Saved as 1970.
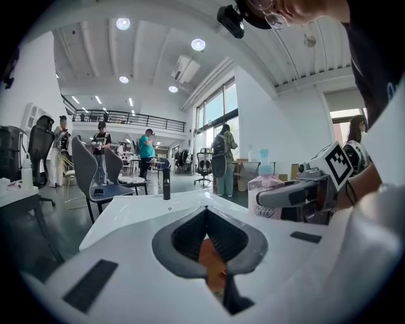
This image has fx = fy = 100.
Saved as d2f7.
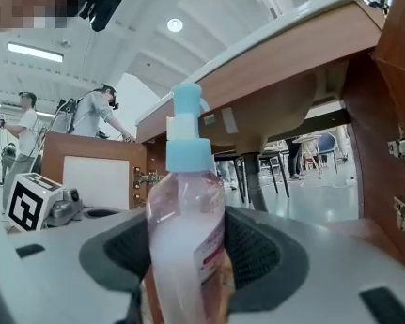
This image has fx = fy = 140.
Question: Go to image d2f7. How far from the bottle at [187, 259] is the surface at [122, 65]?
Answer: approx 3.00m

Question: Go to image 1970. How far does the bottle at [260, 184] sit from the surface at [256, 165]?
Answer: Approximately 2.25m.

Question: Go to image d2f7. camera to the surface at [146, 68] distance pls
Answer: Its depth is about 5.36m.

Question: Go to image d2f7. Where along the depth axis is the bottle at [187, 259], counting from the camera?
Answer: Around 0.07m.

